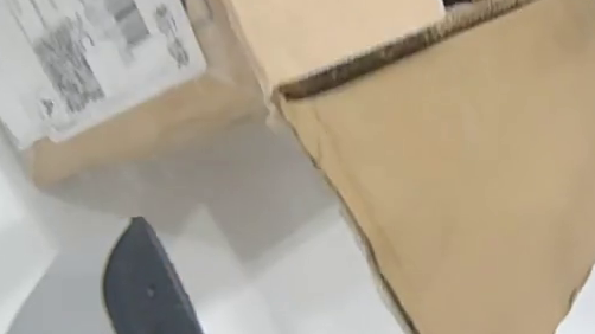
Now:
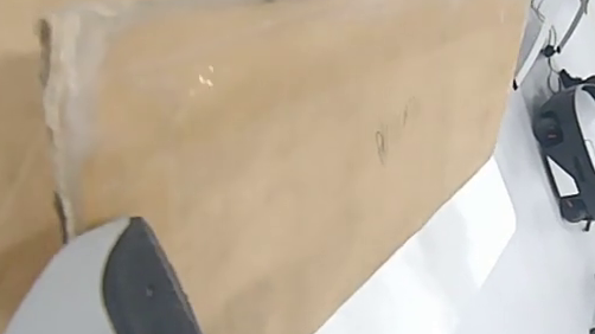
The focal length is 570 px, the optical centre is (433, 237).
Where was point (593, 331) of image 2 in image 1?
out of view
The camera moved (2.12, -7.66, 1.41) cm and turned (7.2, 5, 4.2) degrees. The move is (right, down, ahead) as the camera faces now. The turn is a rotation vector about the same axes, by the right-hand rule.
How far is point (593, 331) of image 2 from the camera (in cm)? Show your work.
Same point in image 1: out of view, so can't triangulate
Estimated depth ≈ 308.2 cm
